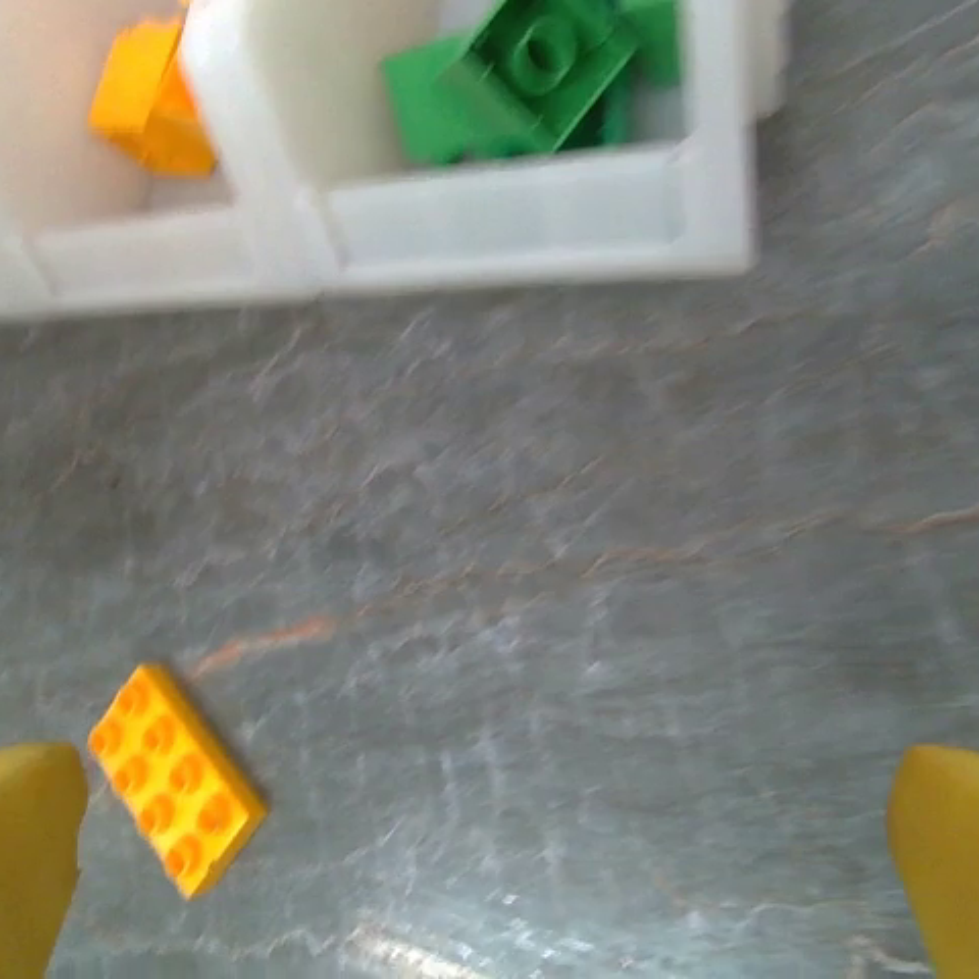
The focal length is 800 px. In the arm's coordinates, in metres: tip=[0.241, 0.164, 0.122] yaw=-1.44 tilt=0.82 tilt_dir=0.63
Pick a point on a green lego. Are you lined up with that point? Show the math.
Green lego: at (541, 62)
Going straight down, the gripper lands at: (698, 732)
Gap right in the image ≈ -0.016 m
Gap up in the image ≈ 0.153 m
Image right, in the arm's axes = (cos(yaw), sin(yaw)) = (cos(-1.44), sin(-1.44)) = (0.130, -0.991)
Image up, in the arm's axes = (-sin(yaw), cos(yaw)) = (0.991, 0.130)
Move = gap right × image right + gap up × image up = -0.016 × (0.130, -0.991) + 0.153 × (0.991, 0.130) = (0.150, 0.036) m
New position = tip + move = (0.241, 0.164) + (0.150, 0.036) = (0.391, 0.200) m
Length of the move = √(0.150² + 0.036²) = 0.154 m
Lined up (within 0.02 m)? 0.154 ≥ 0.02, so no
